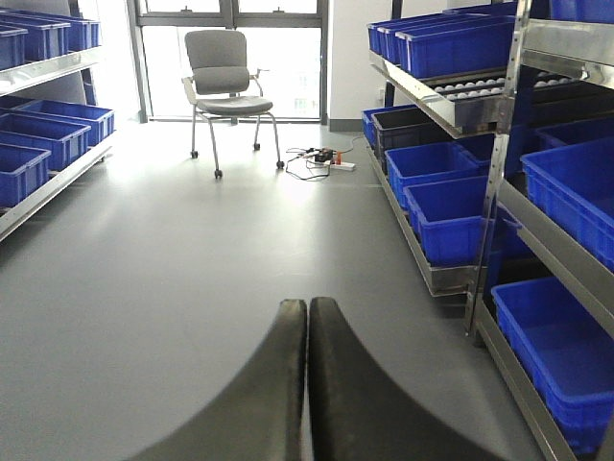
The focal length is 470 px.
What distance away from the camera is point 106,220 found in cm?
252.9

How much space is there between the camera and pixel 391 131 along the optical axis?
2392mm

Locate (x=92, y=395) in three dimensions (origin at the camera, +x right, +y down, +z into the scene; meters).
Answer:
(-0.610, 0.520, 1.395)

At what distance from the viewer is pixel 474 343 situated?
155.1 cm

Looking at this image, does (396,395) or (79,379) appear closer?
(396,395)

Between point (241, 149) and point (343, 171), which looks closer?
point (343, 171)

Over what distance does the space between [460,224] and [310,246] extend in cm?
85.5

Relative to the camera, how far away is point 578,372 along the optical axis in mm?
1209

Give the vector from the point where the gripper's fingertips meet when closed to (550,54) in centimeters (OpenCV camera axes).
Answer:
(55.1, -39.2, 94.0)

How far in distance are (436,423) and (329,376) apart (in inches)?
0.78

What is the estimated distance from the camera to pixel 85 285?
194.1 cm

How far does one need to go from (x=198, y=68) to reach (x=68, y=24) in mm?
958

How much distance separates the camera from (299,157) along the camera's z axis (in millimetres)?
3529

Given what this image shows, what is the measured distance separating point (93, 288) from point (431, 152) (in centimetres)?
163.2

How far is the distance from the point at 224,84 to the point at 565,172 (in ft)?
8.782

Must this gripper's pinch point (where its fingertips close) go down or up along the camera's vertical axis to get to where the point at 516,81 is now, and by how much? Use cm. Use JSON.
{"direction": "up", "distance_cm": 38.2}

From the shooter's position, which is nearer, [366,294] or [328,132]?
[366,294]

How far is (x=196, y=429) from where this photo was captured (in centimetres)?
6.5

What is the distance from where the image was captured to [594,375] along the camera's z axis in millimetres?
1199

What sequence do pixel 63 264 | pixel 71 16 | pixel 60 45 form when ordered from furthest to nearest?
pixel 71 16 → pixel 60 45 → pixel 63 264

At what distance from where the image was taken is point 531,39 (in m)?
1.149

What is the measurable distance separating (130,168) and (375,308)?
2.223 metres

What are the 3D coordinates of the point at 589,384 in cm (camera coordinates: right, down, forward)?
(70.7, 41.4, 117.3)

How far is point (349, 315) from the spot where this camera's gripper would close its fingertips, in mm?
1651

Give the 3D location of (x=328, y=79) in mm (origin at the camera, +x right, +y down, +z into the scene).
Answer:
(229, -1218, 4205)

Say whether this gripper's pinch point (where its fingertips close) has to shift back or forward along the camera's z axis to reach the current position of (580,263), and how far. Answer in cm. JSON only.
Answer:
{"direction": "forward", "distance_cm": 82.7}

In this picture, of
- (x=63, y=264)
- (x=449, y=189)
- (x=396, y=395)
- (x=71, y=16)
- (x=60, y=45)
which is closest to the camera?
(x=396, y=395)
